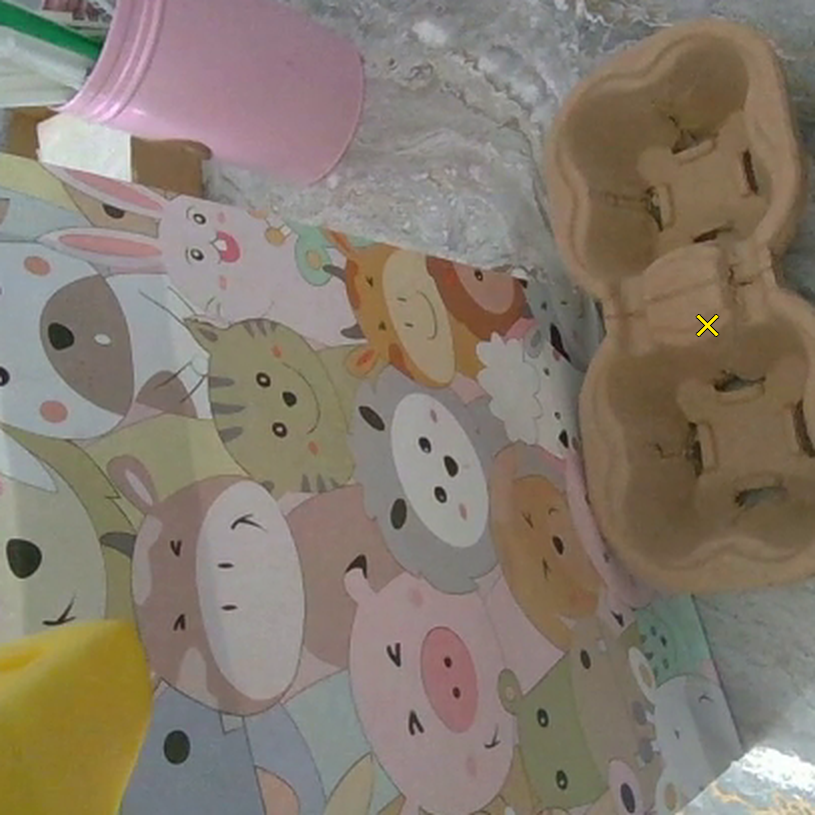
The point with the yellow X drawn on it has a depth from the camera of 290 mm.
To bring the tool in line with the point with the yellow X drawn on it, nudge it right.
